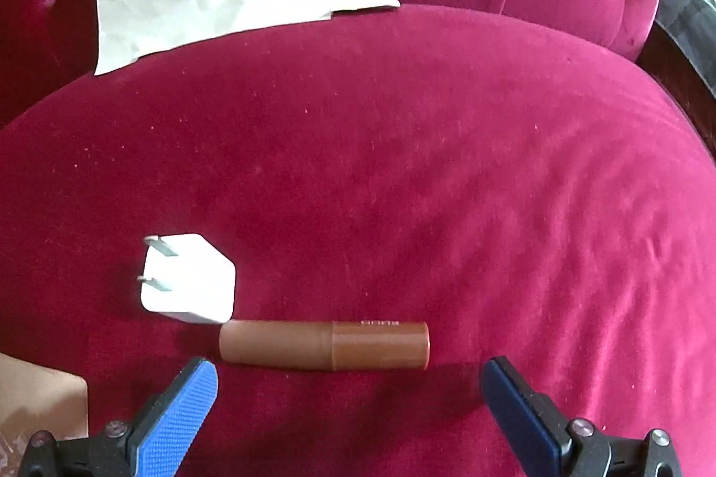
**The location of the red velvet seat cushion at (x=495, y=180): how do I move the brown tube at (x=320, y=346) there, using the camera's left/right, up/down and forward/back?**
Right by 8cm; up by 7cm; forward by 4cm.

**Does moving the red velvet seat cushion at (x=495, y=180) to where the white plug adapter is mean moving it farther from the camera or closer to the camera?**
Closer.

**Is the width of the brown tube over 3cm?**
No.

**Should the white plug adapter go down or up in the frame in order to reach the red velvet seat cushion at (x=495, y=180)?**
Up.

